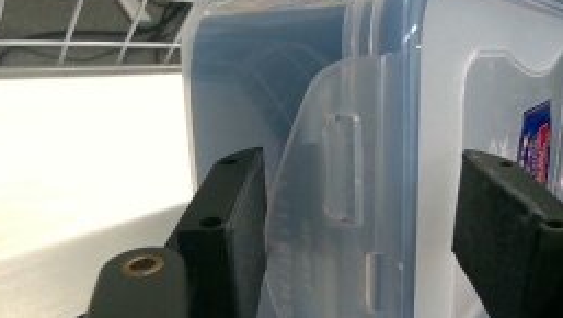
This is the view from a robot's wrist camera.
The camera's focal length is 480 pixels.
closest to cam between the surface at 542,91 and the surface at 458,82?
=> The surface at 458,82
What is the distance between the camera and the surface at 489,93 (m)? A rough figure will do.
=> About 0.17 m
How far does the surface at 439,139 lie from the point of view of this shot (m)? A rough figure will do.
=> About 0.13 m
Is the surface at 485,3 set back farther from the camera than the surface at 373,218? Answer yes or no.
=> Yes
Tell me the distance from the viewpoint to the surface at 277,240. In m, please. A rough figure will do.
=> About 0.14 m
